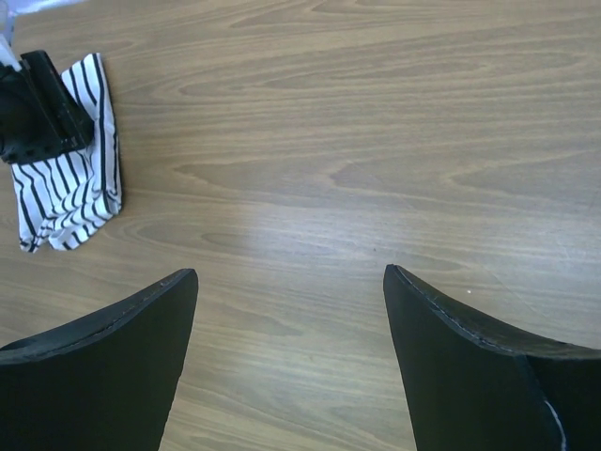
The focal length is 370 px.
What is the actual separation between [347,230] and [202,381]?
0.727ft

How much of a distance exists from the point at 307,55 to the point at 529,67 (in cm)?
19.6

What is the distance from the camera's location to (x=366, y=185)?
335 millimetres

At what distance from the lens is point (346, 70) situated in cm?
35.1

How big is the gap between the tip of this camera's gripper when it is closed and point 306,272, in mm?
204

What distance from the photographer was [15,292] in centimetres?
52.1

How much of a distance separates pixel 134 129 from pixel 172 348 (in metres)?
0.40

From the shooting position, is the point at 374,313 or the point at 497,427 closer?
the point at 497,427

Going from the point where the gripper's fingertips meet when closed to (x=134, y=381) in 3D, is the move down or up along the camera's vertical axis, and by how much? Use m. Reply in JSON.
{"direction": "down", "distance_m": 0.020}

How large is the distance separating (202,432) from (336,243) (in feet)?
0.80

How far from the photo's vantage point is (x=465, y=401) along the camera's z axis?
0.252 ft

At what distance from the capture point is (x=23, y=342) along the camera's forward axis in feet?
0.25

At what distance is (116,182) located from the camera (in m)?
0.44

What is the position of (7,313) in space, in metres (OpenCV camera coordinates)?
(-0.422, 0.122, 0.524)

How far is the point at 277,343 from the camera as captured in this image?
358mm

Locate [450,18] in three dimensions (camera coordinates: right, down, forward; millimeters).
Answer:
(128, -181, 317)

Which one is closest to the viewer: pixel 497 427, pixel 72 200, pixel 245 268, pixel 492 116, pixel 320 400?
pixel 497 427

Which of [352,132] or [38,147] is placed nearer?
[352,132]

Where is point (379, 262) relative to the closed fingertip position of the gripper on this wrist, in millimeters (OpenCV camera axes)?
(73, 11, 177)

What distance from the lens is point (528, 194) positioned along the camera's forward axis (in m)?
0.28

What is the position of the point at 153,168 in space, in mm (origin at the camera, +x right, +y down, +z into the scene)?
(-175, -70, 435)

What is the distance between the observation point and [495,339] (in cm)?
7.5

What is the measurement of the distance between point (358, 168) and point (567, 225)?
169mm

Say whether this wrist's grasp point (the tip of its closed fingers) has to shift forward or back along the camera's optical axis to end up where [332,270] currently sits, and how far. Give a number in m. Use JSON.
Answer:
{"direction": "forward", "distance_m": 0.193}

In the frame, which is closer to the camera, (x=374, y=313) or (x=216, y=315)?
(x=374, y=313)

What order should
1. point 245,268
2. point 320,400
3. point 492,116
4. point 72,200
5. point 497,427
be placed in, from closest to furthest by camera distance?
point 497,427, point 492,116, point 320,400, point 245,268, point 72,200

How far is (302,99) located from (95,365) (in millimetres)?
331
